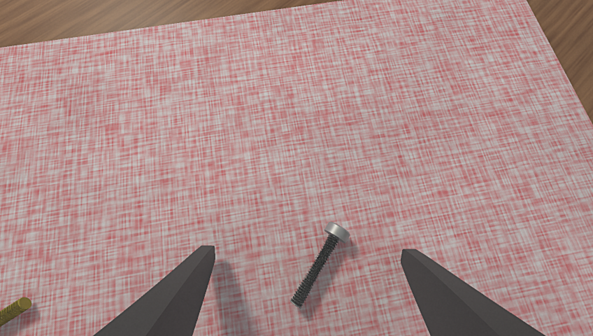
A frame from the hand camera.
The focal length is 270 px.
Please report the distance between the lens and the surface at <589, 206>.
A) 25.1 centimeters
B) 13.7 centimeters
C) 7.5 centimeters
B
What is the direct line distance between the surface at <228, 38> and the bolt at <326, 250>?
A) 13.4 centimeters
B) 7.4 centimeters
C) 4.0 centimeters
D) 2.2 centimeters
A
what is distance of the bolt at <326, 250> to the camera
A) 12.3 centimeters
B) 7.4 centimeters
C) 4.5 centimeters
A
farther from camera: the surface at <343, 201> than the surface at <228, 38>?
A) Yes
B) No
B
